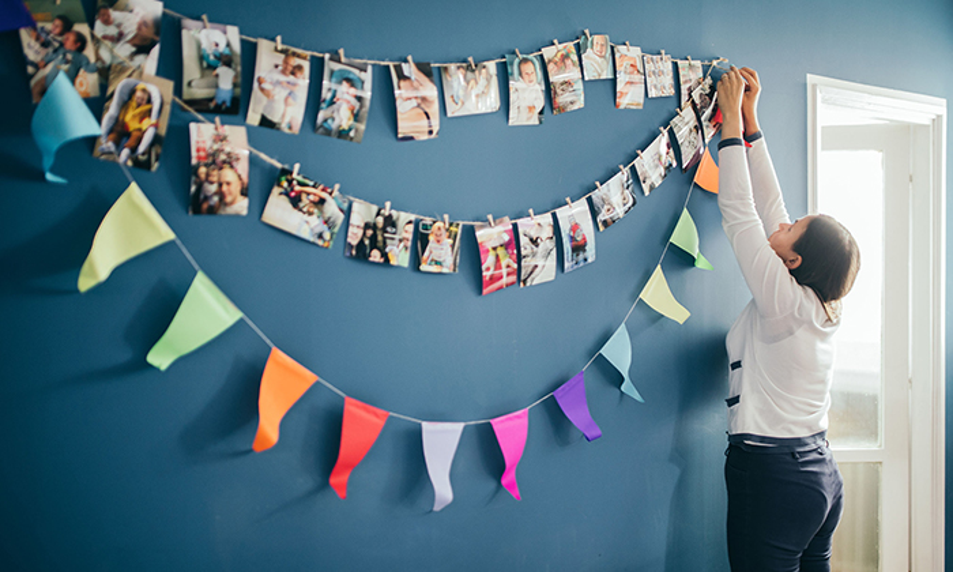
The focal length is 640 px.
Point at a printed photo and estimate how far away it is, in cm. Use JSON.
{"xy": [135, 121], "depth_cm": 103.3}
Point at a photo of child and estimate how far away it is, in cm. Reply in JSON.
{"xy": [211, 67], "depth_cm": 107.9}
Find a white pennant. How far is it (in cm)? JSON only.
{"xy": [440, 458], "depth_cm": 122.4}
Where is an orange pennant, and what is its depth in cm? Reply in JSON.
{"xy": [278, 395], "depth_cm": 110.3}
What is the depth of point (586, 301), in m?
1.40
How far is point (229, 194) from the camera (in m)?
1.09
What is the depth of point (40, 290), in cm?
101.4
